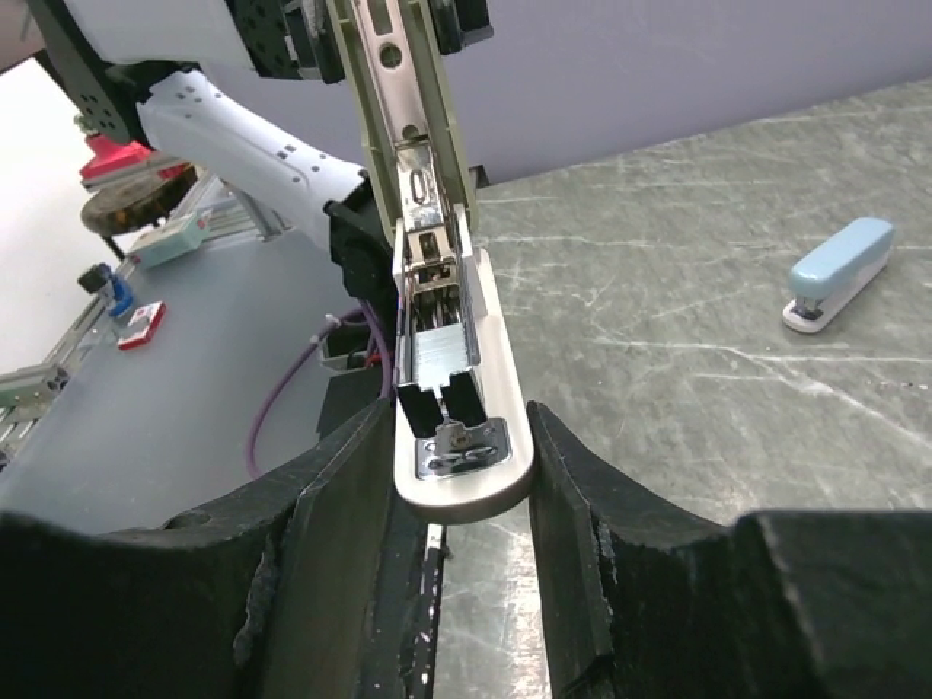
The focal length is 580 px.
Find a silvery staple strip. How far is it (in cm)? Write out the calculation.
Position in the image: (436, 354)
Edges: (412, 364), (466, 354)
Size in the image = sqrt((466 - 412)**2 + (364 - 354)**2) = 55 px
Physical size ~ 1.1 cm
Distance from the camera = focal length * physical size / size in the image = 580 * 1.1 / 55 = 11.6 cm
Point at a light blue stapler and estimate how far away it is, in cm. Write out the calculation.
Position in the image: (840, 275)
Edges: (784, 323), (883, 220)
Size in the image = sqrt((883 - 784)**2 + (323 - 220)**2) = 143 px
Physical size ~ 10.7 cm
Distance from the camera = focal length * physical size / size in the image = 580 * 10.7 / 143 = 43.4 cm
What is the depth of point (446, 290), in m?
0.139
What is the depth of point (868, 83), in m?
0.654
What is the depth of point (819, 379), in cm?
39.3
